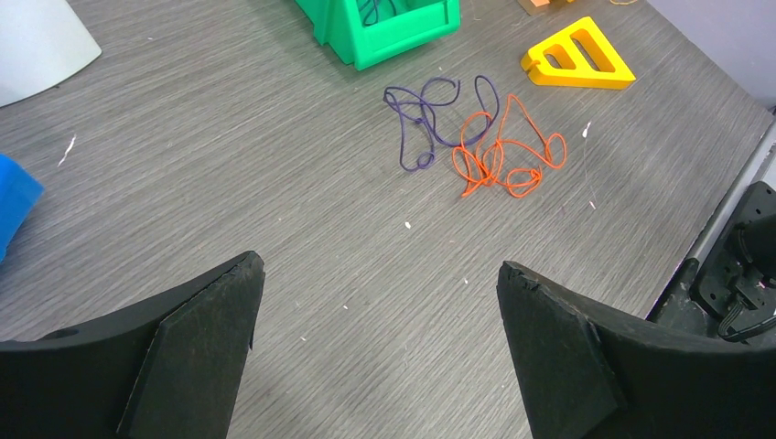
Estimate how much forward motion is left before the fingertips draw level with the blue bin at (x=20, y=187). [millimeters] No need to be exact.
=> 68 millimeters
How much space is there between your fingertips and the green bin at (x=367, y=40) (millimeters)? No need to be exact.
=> 235 millimeters
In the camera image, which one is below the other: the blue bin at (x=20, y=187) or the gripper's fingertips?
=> The gripper's fingertips
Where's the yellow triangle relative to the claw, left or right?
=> Right
